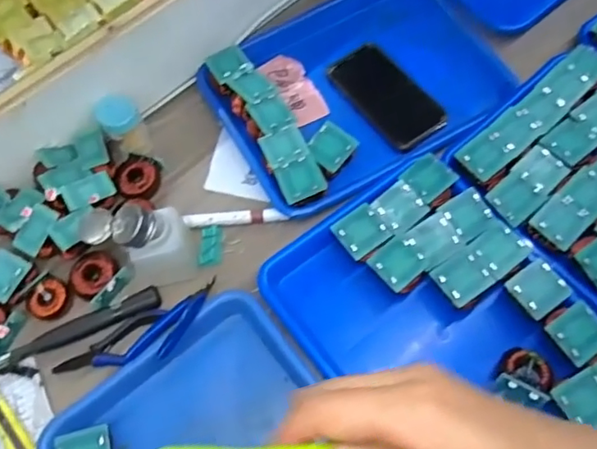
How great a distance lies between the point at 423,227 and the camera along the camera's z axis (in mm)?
571

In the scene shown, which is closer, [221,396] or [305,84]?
[221,396]

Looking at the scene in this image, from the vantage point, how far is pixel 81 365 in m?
0.58

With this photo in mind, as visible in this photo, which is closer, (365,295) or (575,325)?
(575,325)

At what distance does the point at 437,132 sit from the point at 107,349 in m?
0.44

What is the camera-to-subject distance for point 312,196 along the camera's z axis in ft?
2.04

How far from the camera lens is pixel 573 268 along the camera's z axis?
57.1cm

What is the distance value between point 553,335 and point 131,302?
1.378ft

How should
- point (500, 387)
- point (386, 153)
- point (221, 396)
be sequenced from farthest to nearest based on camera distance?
1. point (386, 153)
2. point (221, 396)
3. point (500, 387)

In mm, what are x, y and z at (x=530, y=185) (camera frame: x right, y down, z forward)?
(244, -40, 590)

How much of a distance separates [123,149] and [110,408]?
0.965 ft

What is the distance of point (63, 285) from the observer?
60.2 cm

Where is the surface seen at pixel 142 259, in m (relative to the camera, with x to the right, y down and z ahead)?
(-0.151, 0.034, 0.539)

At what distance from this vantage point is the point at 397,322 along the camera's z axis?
1.936 ft

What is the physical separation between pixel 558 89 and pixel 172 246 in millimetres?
470

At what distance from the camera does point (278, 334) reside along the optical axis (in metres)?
0.56

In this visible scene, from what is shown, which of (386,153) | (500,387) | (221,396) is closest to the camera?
(500,387)

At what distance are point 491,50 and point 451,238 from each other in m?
0.28

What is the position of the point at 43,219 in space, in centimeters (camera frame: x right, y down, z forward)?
(-27.0, -0.5, 59.2)

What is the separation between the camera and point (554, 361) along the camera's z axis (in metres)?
0.54

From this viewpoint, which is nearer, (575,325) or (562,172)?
(575,325)

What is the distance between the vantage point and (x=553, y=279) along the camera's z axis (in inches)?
21.46

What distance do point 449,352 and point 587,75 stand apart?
0.37 meters
